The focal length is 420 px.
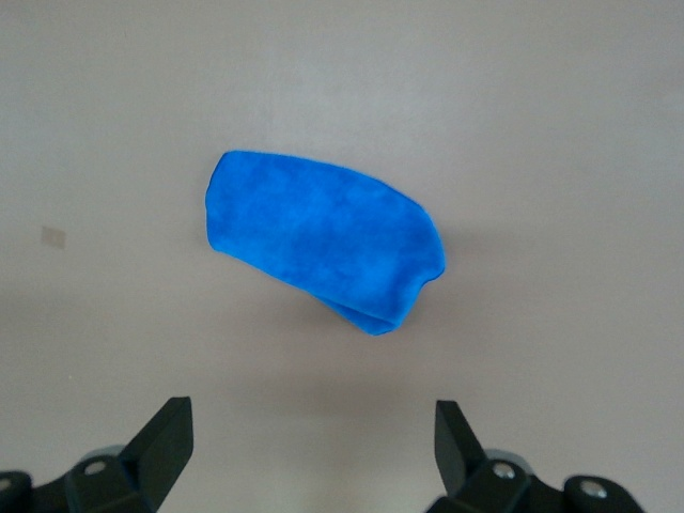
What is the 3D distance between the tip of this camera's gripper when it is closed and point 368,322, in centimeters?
36.5

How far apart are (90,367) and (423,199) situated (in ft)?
1.62

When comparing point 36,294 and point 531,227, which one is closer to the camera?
point 531,227

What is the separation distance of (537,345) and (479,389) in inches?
3.71

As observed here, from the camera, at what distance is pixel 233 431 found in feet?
1.87

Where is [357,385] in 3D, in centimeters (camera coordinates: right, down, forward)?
(1.7, 16.9, 55.1)

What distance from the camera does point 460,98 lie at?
0.47m

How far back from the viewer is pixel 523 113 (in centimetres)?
47.1

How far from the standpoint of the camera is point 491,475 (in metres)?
0.10

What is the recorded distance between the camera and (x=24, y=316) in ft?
1.77

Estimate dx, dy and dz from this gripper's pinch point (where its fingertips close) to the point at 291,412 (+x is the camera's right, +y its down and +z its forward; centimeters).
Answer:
(-6.2, 15.0, 39.8)

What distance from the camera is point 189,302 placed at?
532 millimetres

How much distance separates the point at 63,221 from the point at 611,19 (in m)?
0.68

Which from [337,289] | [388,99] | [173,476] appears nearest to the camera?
[173,476]

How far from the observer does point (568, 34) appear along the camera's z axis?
17.81 inches

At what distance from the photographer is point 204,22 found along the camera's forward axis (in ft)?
1.50

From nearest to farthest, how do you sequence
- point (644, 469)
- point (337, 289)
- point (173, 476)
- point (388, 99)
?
1. point (173, 476)
2. point (388, 99)
3. point (337, 289)
4. point (644, 469)

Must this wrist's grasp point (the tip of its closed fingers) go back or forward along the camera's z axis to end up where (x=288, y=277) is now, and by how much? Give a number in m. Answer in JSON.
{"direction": "forward", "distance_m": 0.347}

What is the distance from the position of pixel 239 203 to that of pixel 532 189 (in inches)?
13.70

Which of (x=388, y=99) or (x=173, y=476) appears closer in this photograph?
(x=173, y=476)

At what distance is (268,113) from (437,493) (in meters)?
0.56

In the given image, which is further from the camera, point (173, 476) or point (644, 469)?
point (644, 469)

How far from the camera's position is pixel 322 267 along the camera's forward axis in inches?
20.01

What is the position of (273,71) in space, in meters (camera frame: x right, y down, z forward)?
(-0.082, -0.213, 0.468)

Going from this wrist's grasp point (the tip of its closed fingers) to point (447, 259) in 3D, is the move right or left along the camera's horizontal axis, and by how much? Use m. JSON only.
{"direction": "right", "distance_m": 0.137}

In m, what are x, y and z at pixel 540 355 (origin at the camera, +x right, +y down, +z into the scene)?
(0.254, 0.126, 0.535)

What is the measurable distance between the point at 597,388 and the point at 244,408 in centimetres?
47.4
